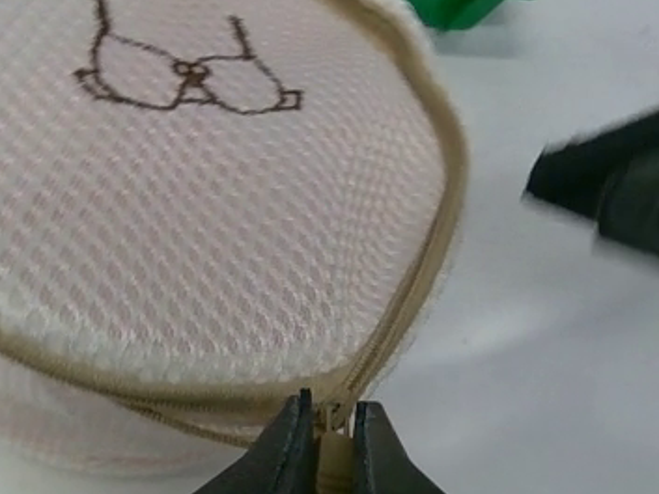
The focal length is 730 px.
Straight-line distance, pixel column 260, row 30 to pixel column 422, row 386?
[A] 32 cm
[B] 23 cm
=> B
From the camera's point of view, is pixel column 262, row 245 or pixel column 422, row 386 farther away?
[A] pixel column 422, row 386
[B] pixel column 262, row 245
=> A
Say which is nearer to the lens: pixel column 260, row 30 or pixel column 183, row 198.
[A] pixel column 183, row 198
[B] pixel column 260, row 30
=> A
Has pixel column 615, row 427 got more than 90 cm of space between it and the camera?
[A] Yes
[B] No
=> B
Find the depth of pixel column 605, row 440.
[A] 20 cm
[B] 41 cm
[C] 59 cm
[D] 29 cm
=> B
